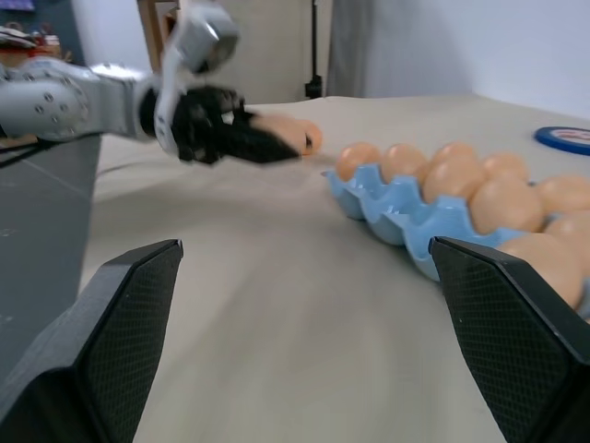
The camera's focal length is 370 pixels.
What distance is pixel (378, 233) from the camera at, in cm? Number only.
25.5
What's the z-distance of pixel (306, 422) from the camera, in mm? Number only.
143
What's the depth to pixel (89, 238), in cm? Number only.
26.5
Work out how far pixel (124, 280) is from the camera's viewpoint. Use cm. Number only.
7.0
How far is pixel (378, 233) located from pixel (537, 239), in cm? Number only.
9.7
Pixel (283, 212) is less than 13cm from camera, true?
Nope
